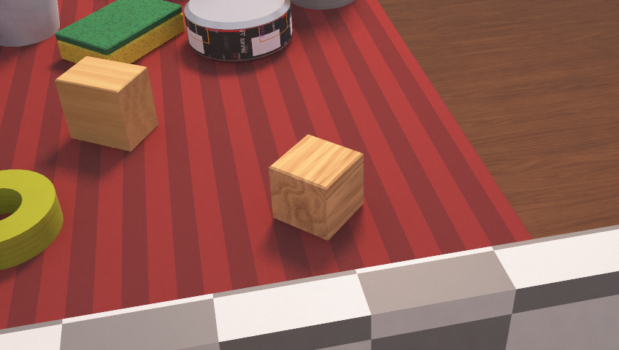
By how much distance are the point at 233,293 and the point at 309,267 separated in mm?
168

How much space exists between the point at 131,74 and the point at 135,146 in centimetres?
4.8

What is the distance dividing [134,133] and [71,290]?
13.3 centimetres

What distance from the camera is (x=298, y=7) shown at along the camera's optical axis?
66.2 cm

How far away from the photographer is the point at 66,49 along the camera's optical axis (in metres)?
0.589

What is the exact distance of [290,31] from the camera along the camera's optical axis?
0.600 metres

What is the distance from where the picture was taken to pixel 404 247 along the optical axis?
1.342 ft

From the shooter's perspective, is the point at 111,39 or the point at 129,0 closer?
the point at 111,39

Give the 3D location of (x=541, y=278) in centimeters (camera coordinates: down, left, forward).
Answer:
(3.2, -7.3, 23.3)

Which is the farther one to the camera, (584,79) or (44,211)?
(584,79)

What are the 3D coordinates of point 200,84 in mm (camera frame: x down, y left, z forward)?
(-68, 82, 560)

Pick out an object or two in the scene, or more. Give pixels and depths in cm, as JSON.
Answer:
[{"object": "can", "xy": [238, 28], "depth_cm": 56.3}, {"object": "sponge", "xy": [122, 30], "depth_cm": 58.4}]

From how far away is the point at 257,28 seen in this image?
1.859 ft

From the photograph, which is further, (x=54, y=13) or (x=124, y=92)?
(x=54, y=13)

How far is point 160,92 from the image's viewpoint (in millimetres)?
553

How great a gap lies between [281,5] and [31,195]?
25.2cm

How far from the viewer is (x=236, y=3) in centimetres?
59.1

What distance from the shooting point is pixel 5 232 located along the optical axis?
40.4 cm
